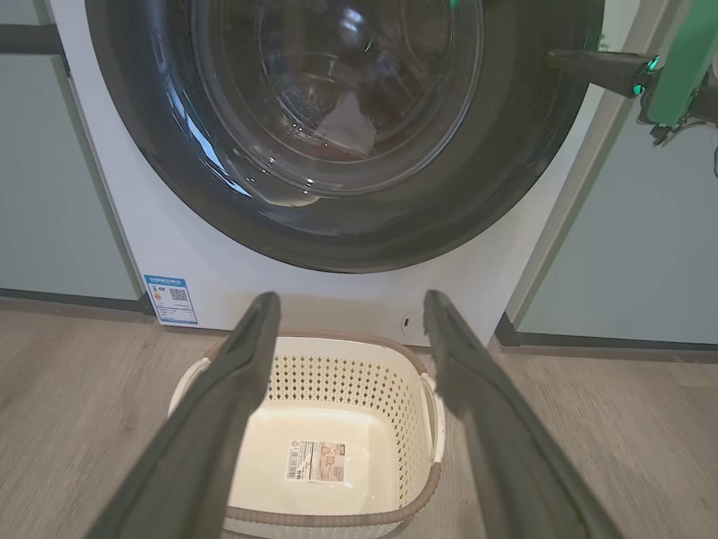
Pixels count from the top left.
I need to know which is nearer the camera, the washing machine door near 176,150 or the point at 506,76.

The point at 506,76

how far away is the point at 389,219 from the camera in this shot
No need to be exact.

0.46 meters

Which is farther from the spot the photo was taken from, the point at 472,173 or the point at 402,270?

The point at 402,270

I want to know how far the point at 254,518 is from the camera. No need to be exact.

0.34 meters

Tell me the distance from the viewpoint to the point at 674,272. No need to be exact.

0.55 meters

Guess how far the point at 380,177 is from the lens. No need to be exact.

0.45 meters

